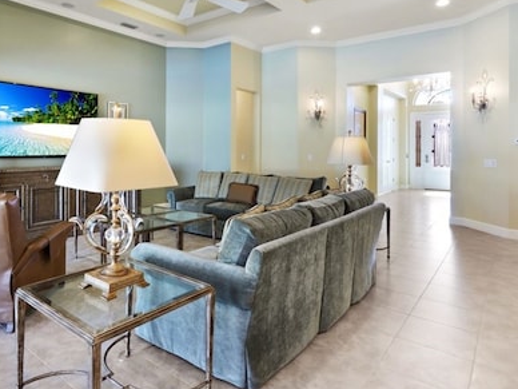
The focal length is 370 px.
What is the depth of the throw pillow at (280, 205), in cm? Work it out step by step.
Edge pixels: (264, 211), (299, 199)
True span ≈ 26.3 cm
Span in the image = sqrt((299 - 264)^2 + (211 - 199)^2) = 37 px
Distance from the camera = focal length * true span / span in the image = 370 * 26.3 / 37 = 263.0 cm
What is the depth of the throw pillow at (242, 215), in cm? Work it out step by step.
Edge pixels: (216, 244), (265, 205)
True span ≈ 39.3 cm
Span in the image = sqrt((265 - 216)^2 + (244 - 205)^2) = 63 px
Distance from the camera = focal length * true span / span in the image = 370 * 39.3 / 63 = 230.8 cm
